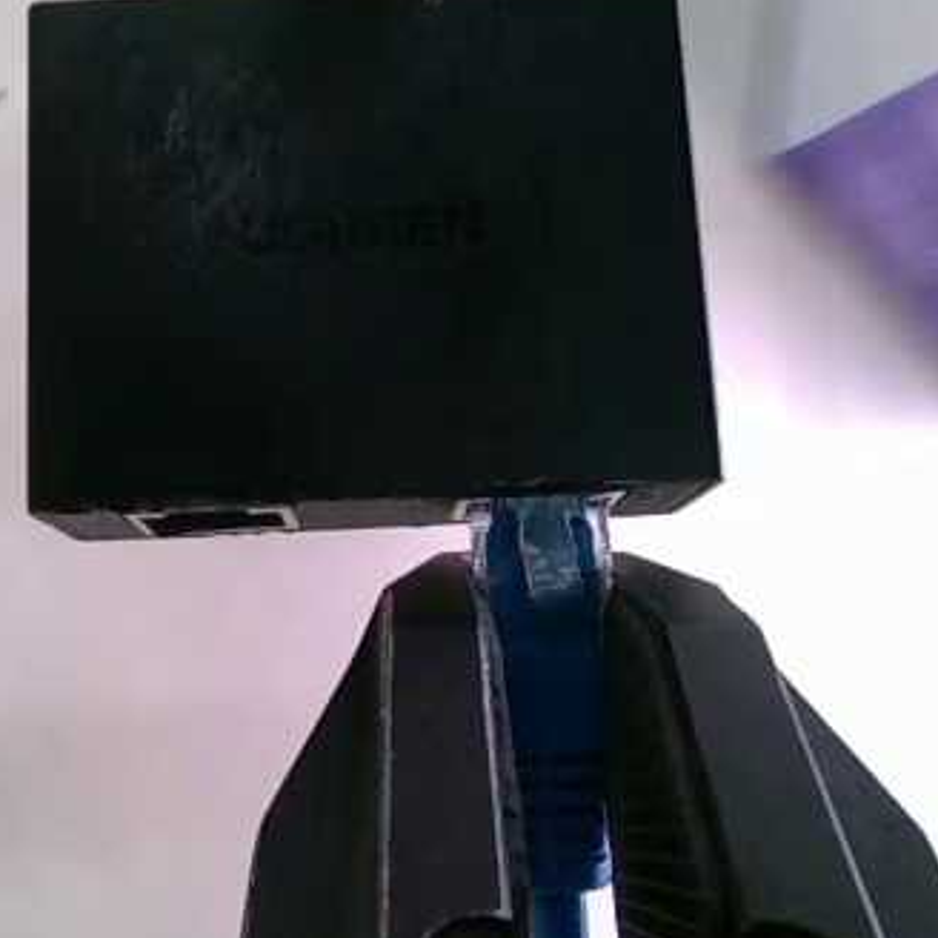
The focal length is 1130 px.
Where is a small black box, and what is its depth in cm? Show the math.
Location: (367, 241)
Edge pixels: (30, 271), (695, 239)
Apparent size = √((695 - 30)² + (271 - 239)²) = 666 px
Physical size ≈ 5.3 cm
Distance = focal length × physical size / apparent size = 1130 × 5.3 / 666 = 9.0 cm
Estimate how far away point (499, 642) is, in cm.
8.8
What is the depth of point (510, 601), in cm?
9.0
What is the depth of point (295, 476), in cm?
8.9
